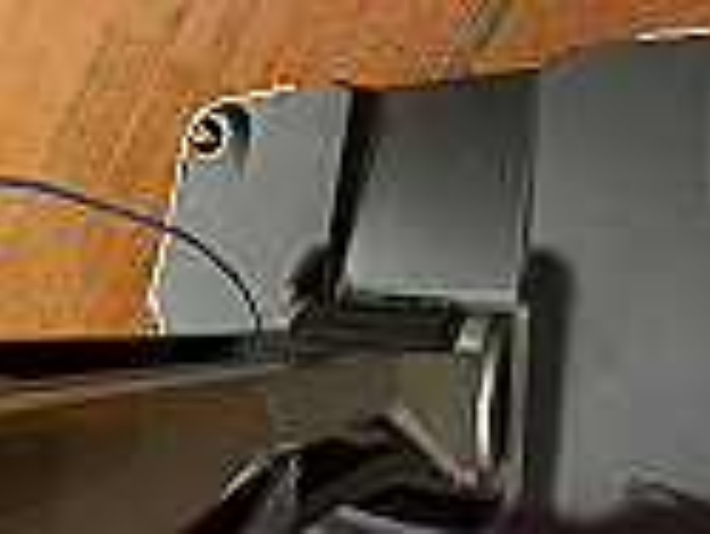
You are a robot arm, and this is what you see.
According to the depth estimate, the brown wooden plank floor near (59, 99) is 115.6 centimeters from the camera.
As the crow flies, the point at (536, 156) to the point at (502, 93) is 10.1 centimeters.
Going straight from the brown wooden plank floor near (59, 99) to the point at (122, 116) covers 18.2 centimeters.
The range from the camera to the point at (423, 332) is 34.4 centimeters.
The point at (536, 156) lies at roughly 42.3 centimeters from the camera.
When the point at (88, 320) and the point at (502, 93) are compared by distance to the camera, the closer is the point at (502, 93).
